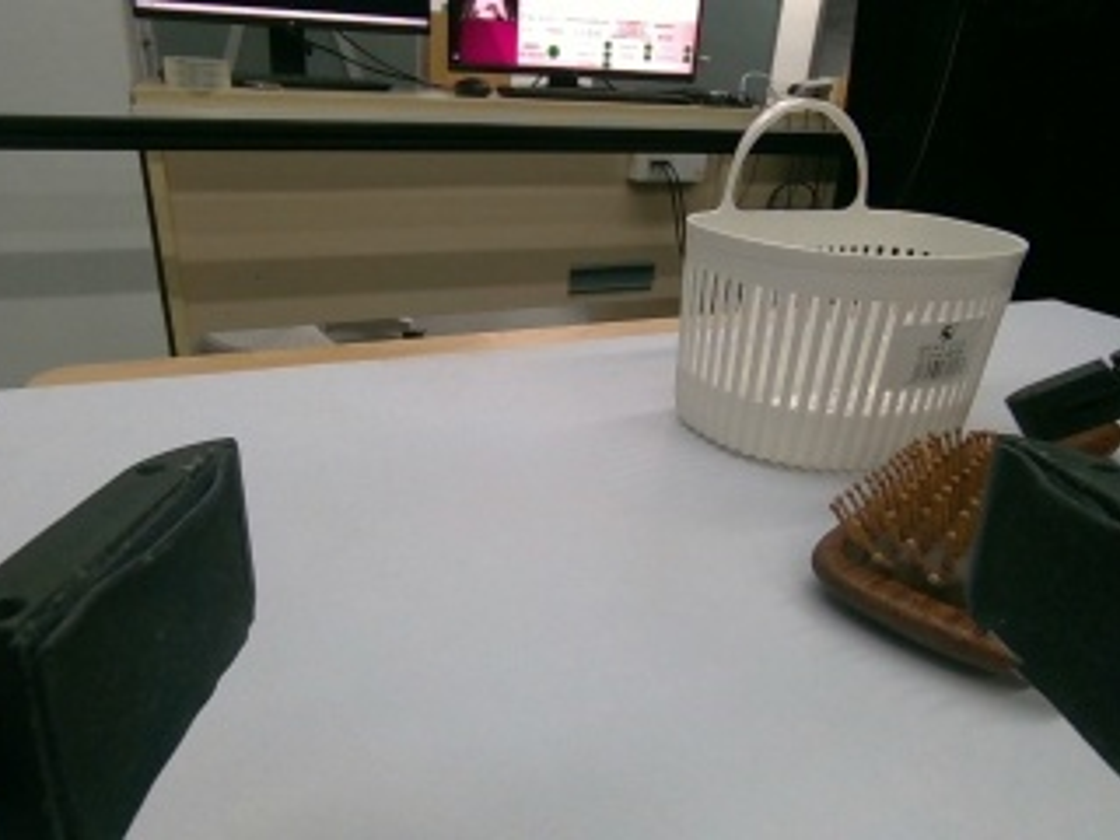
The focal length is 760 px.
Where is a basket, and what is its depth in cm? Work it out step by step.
Location: (841, 306)
Edges: (686, 242), (989, 351)
Apparent size = sqrt((989 - 686)**2 + (351 - 242)**2) = 322 px
Actual size ~ 14.3 cm
Depth = focal length * actual size / apparent size = 760 * 14.3 / 322 = 33.8 cm
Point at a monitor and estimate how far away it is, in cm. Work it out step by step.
Location: (558, 40)
Edges: (449, 43), (698, 43)
Apparent size = 698 - 449 = 249 px
Actual size ~ 60.4 cm
Depth = focal length * actual size / apparent size = 760 * 60.4 / 249 = 184.4 cm
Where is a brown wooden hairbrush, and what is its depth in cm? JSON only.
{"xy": [894, 551], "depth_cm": 24.3}
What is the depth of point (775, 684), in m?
0.222
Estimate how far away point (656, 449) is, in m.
0.364
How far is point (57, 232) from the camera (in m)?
1.235
